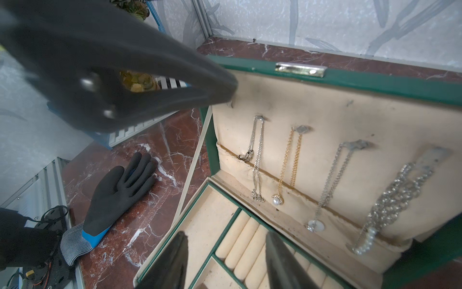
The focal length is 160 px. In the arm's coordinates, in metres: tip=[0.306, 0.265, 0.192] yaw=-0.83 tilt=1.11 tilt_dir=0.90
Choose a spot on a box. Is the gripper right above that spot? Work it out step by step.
Box: at (403, 113)
Going straight down, the gripper lands at: (260, 255)
Error right in the image: about 0.113 m
Error up in the image: about 0.059 m
Image right, in the arm's axes = (cos(yaw), sin(yaw)) = (cos(-0.83), sin(-0.83)) = (0.675, -0.738)
Image up, in the arm's axes = (-sin(yaw), cos(yaw)) = (0.738, 0.675)
Move = error right * image right + error up * image up = 0.113 * (0.675, -0.738) + 0.059 * (0.738, 0.675) = (0.120, -0.044) m
New position = tip + move = (0.306, 0.265) + (0.120, -0.044) = (0.426, 0.221) m
Distance to move = sqrt(0.120^2 + (-0.044)^2) = 0.128 m
Lined up (within 0.02 m)? 0.128 >= 0.02, so no
